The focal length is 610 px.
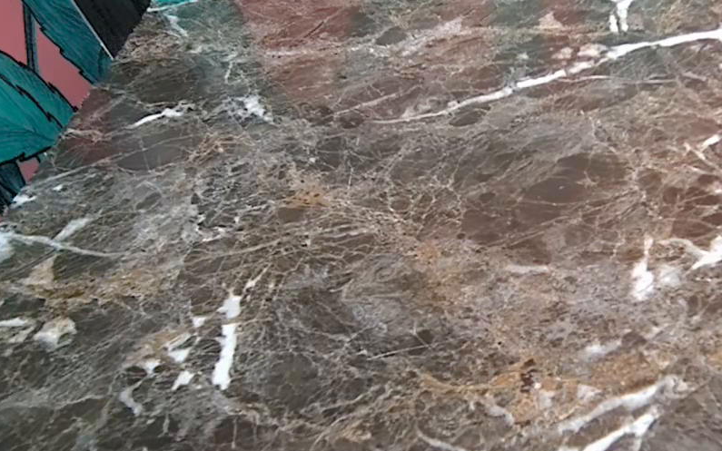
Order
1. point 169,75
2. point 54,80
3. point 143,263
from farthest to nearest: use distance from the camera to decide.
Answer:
point 54,80 → point 169,75 → point 143,263

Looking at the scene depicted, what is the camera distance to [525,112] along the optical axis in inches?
10.83

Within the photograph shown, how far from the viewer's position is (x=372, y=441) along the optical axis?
193 millimetres

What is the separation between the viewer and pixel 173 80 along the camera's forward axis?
0.381 metres

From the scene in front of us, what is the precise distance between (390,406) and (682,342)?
9.6 centimetres

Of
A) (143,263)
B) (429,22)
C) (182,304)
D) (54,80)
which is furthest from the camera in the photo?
(54,80)

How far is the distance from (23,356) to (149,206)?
0.242ft

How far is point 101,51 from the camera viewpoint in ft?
1.629

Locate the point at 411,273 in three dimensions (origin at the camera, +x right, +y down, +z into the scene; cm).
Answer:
(2.0, 1.7, 23.3)

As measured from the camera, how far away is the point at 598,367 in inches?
7.09

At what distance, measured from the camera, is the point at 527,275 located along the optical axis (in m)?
0.214

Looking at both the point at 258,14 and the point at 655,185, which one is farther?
the point at 258,14

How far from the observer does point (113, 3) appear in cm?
47.7

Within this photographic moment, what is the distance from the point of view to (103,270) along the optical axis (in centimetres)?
29.0

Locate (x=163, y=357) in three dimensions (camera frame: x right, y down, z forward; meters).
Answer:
(-0.066, 0.045, 0.247)

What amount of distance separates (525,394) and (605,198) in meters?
0.085

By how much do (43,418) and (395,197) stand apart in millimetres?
141

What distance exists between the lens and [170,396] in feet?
0.766

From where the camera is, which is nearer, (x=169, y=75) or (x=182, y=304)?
(x=182, y=304)

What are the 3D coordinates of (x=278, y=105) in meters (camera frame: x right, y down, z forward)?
(-0.036, -0.055, 0.336)

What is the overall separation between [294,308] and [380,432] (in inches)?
2.48

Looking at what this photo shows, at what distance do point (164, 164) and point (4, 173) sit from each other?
0.131 metres

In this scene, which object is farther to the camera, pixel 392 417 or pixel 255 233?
pixel 255 233
